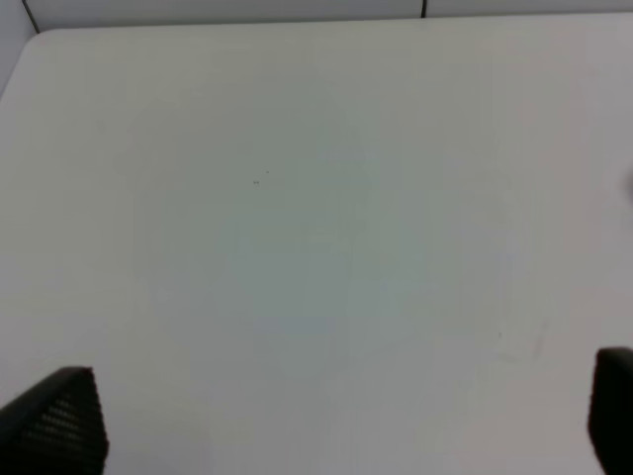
Compute the depth of the spot at pixel (151, 281) in camera coordinates.

16.1 inches, roughly.

Compute the depth of the spot at pixel (119, 378) in camera coordinates.

14.3 inches, roughly.

Compute the depth of the spot at pixel (69, 134) in camera coordinates.

20.1 inches, roughly.

